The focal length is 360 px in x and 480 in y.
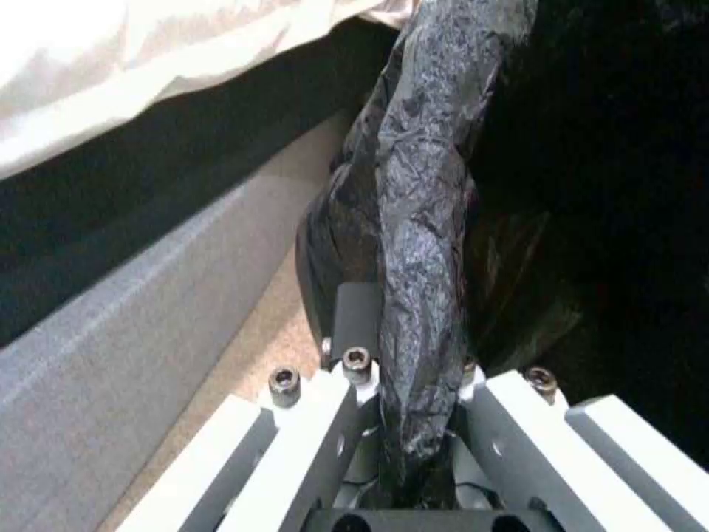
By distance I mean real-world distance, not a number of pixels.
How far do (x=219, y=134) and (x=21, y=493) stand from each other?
0.326 metres

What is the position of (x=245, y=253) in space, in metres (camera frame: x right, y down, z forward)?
(-0.169, -0.019, 0.552)

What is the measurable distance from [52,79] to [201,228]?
0.706 feet

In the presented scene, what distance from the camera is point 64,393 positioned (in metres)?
0.335

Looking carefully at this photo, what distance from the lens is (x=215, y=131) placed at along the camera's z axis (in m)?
0.432

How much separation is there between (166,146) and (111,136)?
5.9 centimetres

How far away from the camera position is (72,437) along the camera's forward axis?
34.9 cm

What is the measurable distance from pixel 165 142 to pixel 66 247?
118 millimetres

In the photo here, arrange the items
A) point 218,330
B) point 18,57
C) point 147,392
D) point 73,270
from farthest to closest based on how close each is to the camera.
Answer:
point 218,330 > point 147,392 > point 73,270 > point 18,57

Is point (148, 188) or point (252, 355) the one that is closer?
point (148, 188)

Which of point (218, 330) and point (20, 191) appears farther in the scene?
point (218, 330)

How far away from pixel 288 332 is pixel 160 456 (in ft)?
0.692

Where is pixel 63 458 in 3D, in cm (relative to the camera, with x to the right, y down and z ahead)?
(-28.3, 13.6, 34.7)

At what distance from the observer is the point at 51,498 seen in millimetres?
345

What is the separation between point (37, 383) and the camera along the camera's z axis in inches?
12.30

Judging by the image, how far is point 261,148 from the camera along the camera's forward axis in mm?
525

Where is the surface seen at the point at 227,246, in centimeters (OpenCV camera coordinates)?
(-18.2, -2.5, 50.7)

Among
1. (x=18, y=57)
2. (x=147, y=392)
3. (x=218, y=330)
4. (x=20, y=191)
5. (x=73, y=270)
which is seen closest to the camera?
(x=18, y=57)

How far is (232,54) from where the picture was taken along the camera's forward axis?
0.373 meters

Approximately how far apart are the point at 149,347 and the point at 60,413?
94mm

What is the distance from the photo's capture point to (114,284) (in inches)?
14.62

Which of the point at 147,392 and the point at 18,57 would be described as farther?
the point at 147,392

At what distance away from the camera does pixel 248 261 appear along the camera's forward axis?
22.11 inches
